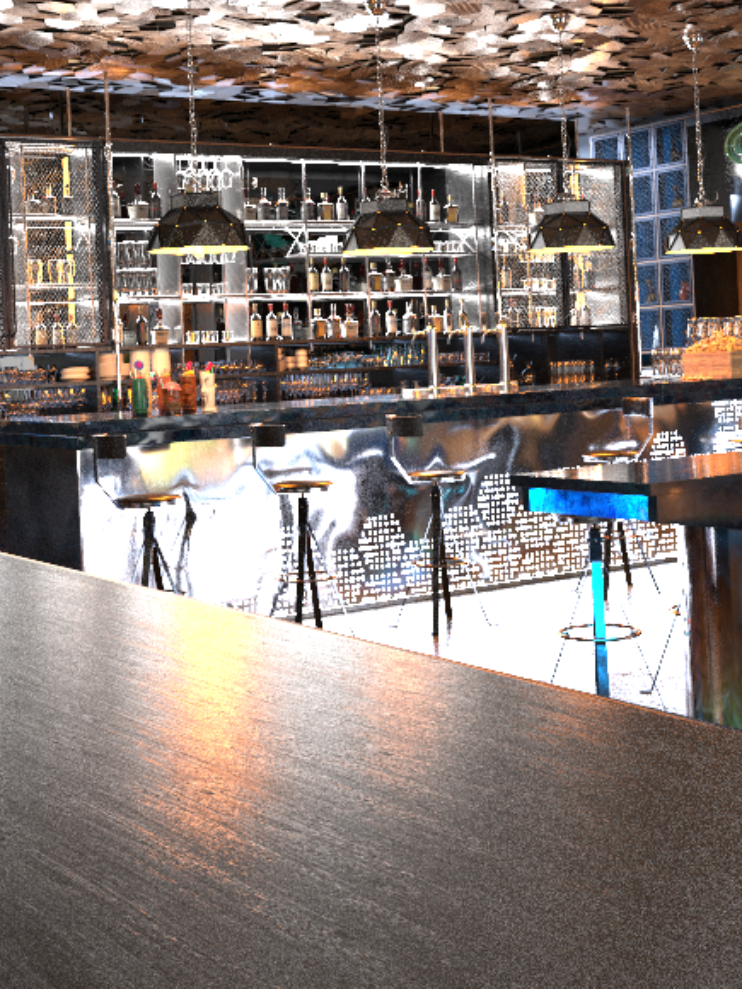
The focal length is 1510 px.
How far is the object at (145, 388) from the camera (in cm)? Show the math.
Edges: (141, 359), (137, 417)
True size ≈ 31.8 cm
Size in the image = √((141 − 137)² + (417 − 359)²) = 58 px
Distance from the camera = focal length × true size / size in the image = 1510 × 31.8 / 58 = 827.9 cm
